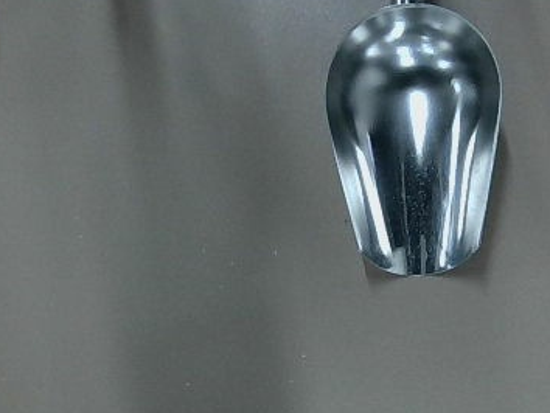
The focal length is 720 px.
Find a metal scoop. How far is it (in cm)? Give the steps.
Pixel: (412, 76)
Endpoints: (328, 79), (499, 79)
Span in pixels = 499 - 328 = 171 px
Physical span ~ 9.3 cm
Depth = focal length * physical span / span in pixels = 720 * 9.3 / 171 = 39.2 cm
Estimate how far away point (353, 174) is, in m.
0.403
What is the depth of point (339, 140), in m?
0.401
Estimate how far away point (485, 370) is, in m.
0.412
